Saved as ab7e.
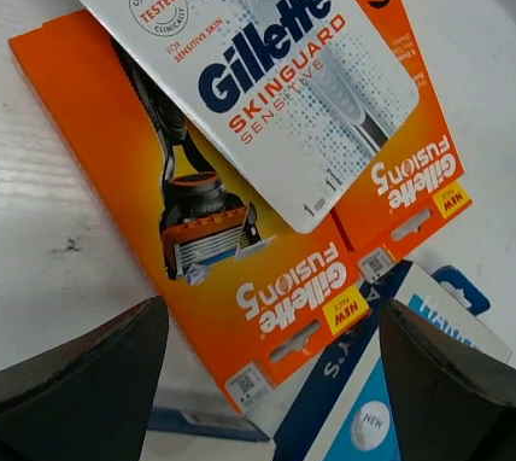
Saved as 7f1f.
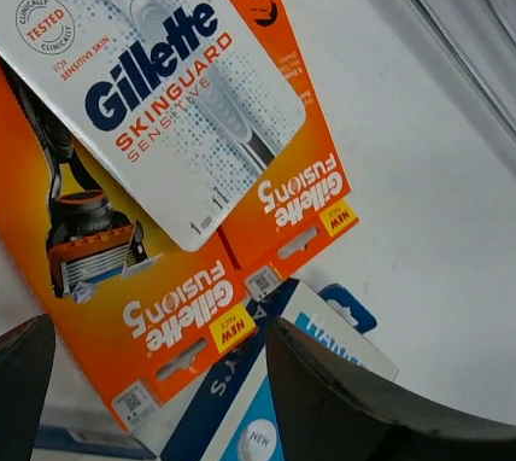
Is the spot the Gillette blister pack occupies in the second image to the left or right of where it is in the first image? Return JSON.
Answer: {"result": "left"}
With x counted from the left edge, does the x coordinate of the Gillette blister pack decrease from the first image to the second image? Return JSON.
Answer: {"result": "yes"}
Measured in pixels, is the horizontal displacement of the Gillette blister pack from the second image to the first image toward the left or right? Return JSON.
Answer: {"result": "right"}
